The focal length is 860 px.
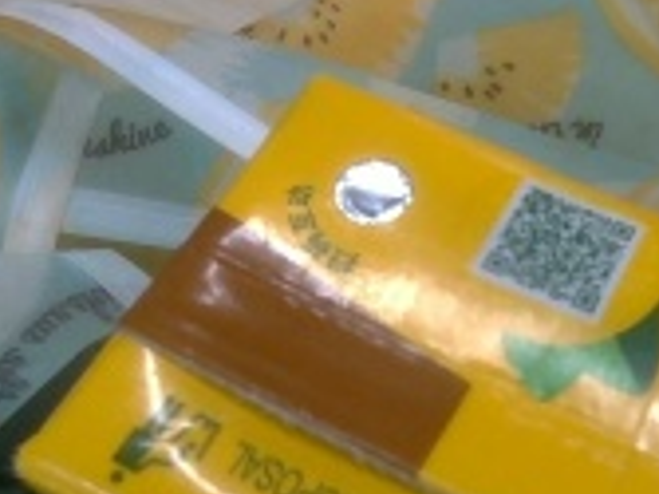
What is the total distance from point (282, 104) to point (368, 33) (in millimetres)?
20

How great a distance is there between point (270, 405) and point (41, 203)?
3.69 inches

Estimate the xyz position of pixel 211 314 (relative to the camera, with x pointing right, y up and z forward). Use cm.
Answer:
(-0.8, -0.5, 6.2)

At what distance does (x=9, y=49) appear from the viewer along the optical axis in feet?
0.48

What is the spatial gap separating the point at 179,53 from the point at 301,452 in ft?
0.28

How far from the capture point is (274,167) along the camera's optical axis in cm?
6.8

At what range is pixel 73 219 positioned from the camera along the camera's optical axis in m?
0.14

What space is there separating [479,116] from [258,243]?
7.1 cm

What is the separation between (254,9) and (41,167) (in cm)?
11.4

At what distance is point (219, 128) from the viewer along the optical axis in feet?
0.41

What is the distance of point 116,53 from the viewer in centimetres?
13.0

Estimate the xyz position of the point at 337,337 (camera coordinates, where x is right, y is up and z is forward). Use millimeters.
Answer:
(1, -6, 60)

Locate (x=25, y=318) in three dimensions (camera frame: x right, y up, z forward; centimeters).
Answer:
(-4.5, -1.1, 13.3)

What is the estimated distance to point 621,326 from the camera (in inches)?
2.30

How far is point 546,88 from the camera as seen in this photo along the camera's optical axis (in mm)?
128

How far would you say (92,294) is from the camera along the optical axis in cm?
13.7

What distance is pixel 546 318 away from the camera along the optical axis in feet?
0.19

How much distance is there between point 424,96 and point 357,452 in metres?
0.08
